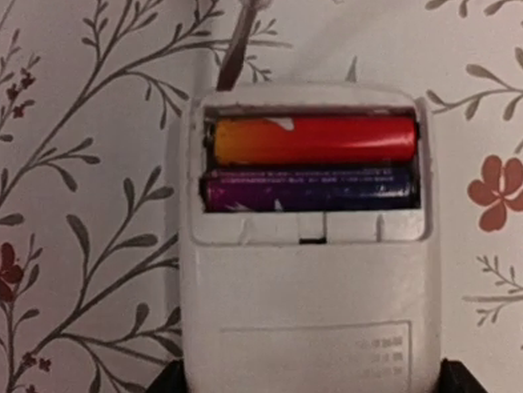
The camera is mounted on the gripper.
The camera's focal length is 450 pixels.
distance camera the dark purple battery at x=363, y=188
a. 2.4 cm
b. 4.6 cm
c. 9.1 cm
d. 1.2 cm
c
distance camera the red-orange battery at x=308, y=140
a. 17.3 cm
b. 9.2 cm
b
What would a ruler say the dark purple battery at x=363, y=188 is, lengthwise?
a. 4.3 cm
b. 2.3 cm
a
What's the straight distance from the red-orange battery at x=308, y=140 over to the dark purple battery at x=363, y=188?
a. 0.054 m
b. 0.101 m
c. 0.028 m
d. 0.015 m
d
